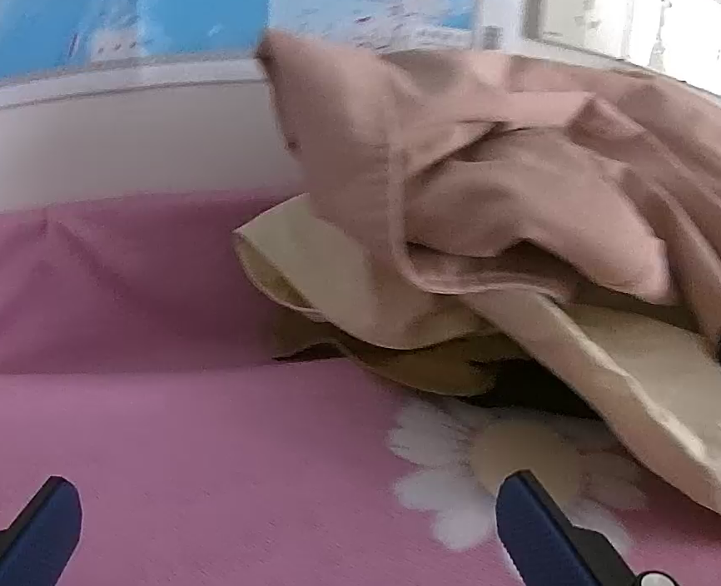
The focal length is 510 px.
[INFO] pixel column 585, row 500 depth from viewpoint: 23 cm
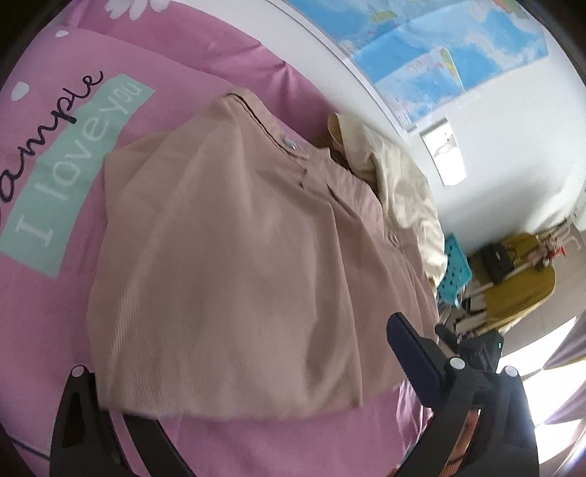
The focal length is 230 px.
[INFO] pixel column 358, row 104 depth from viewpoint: 36 cm
